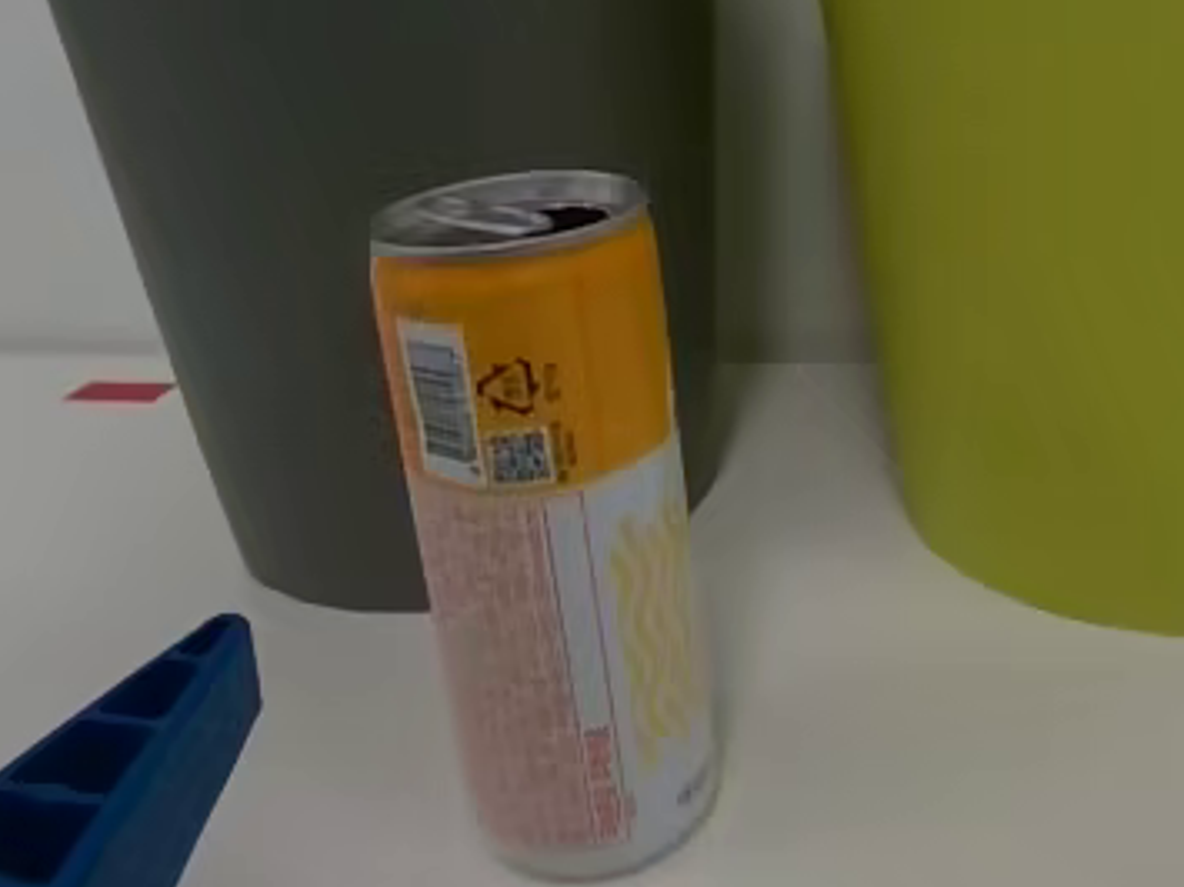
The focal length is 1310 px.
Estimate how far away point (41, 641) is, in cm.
36.6
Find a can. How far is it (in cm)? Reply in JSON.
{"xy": [528, 371], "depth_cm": 22.4}
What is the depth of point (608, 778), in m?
0.25
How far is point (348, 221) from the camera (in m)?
0.32
